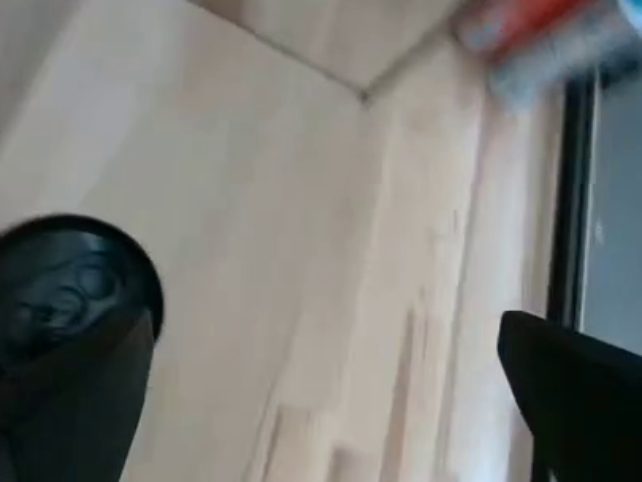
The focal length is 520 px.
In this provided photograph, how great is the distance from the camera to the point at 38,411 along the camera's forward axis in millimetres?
62

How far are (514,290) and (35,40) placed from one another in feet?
1.41

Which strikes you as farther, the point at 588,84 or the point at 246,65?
the point at 588,84

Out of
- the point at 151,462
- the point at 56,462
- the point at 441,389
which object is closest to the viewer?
the point at 56,462

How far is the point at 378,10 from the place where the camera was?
460mm

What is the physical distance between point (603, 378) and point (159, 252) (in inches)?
11.33

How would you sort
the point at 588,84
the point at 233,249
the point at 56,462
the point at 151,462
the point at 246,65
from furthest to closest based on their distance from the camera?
the point at 588,84
the point at 246,65
the point at 233,249
the point at 151,462
the point at 56,462

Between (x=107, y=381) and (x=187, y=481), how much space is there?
0.26 metres

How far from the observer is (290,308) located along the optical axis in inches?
14.08

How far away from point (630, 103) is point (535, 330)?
2222 mm

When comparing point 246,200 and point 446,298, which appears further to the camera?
point 446,298

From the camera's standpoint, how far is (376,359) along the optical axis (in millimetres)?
400

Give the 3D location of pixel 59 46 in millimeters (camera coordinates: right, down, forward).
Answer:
(-171, -126, 322)

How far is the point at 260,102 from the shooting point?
0.38 metres

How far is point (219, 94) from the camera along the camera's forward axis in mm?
363

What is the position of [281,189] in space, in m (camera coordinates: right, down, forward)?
(-0.030, -0.037, 0.373)

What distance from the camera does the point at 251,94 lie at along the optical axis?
1.250ft

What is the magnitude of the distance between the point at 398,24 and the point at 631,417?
0.45 m

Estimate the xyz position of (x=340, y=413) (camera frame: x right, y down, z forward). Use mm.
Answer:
(13, 127, 381)

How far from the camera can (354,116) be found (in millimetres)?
430

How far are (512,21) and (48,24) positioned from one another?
1.185 ft

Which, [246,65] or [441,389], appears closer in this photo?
[246,65]

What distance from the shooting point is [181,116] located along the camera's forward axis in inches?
13.67
